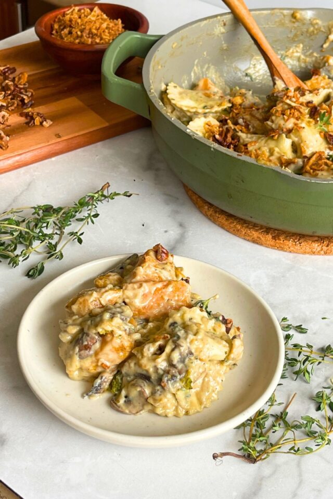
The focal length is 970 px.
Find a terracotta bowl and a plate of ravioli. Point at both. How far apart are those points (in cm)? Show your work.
Terracotta bowl: at (84, 51), depth ≈ 96.3 cm
Plate of ravioli: at (151, 350), depth ≈ 63.4 cm
Gap across the image ≈ 27.1 cm
Depth gap = 96.3 − 63.4 = 32.9 cm
Straight-line distance = √(gap across the image² + depth gap²) = √(27.1² + 32.9²) = 42.6 cm
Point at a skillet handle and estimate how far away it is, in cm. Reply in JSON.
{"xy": [122, 85], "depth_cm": 82.5}
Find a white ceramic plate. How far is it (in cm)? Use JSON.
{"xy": [153, 425], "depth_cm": 62.5}
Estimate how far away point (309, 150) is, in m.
0.790
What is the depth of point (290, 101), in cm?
82.3
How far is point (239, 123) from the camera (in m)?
0.863
